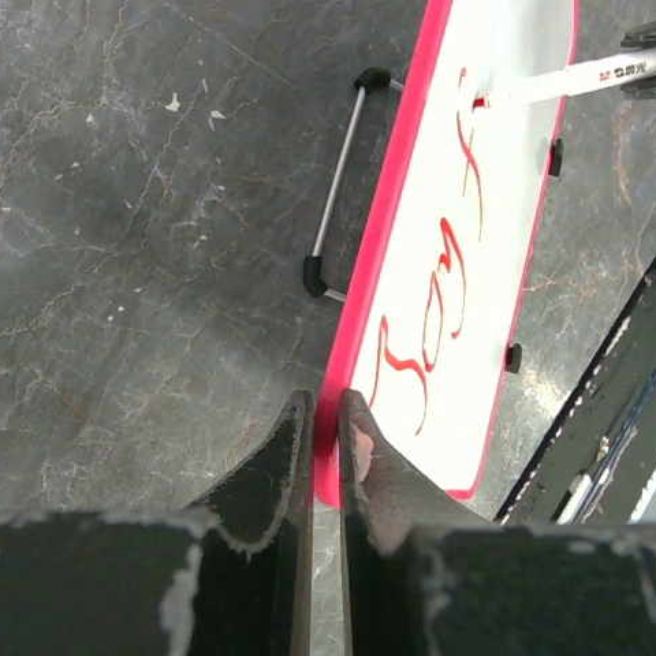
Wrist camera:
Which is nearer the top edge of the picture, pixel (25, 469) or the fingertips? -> the fingertips
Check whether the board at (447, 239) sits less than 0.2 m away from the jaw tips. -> yes
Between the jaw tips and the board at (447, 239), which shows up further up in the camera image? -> the board at (447, 239)
